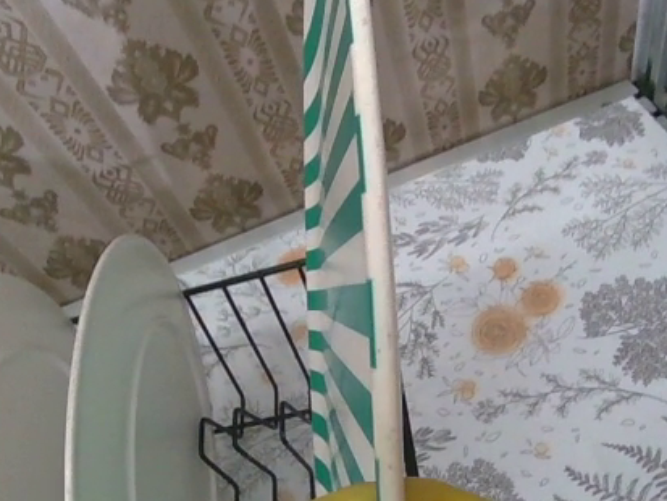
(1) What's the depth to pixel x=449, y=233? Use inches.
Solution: roughly 20.7 in
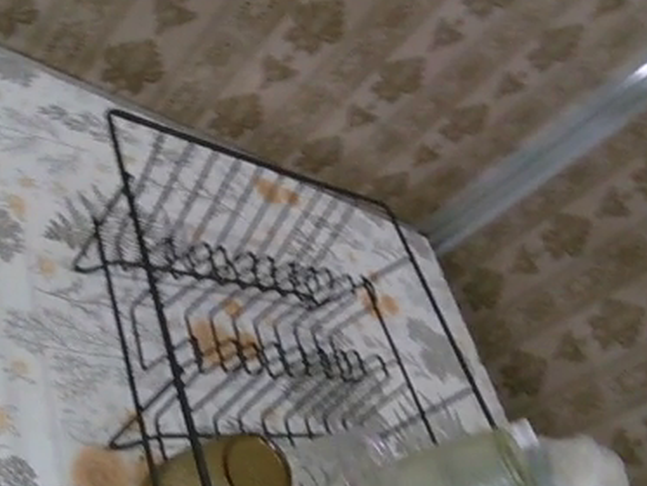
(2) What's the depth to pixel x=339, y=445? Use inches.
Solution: roughly 17.4 in
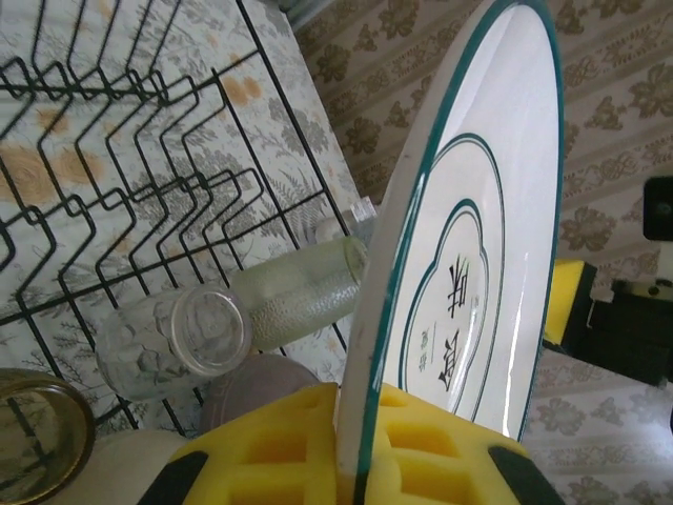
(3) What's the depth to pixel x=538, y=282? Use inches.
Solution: roughly 8.2 in
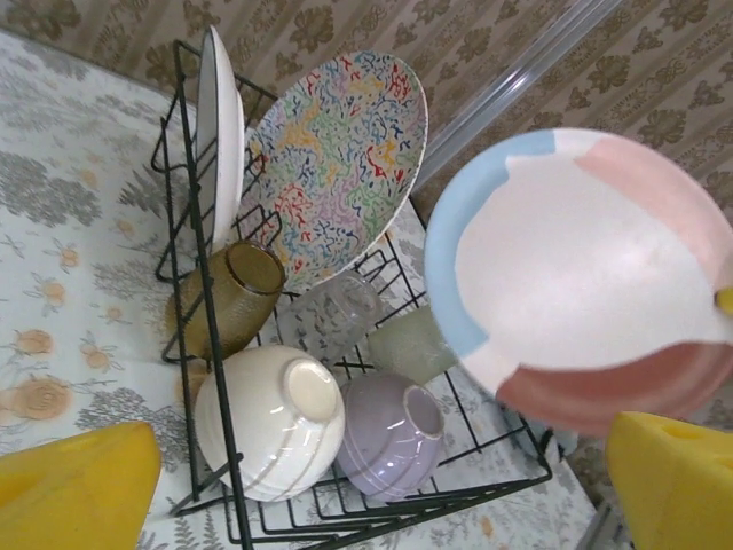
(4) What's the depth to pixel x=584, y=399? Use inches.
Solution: roughly 12.4 in
